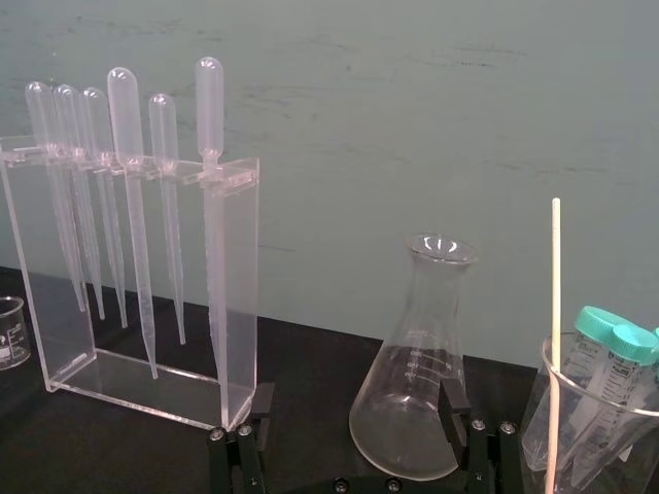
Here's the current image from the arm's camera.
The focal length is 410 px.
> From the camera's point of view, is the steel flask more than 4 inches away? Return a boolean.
There isn't a steel flask in this view.
> Is a conical flask in the frame? Return a boolean.
true
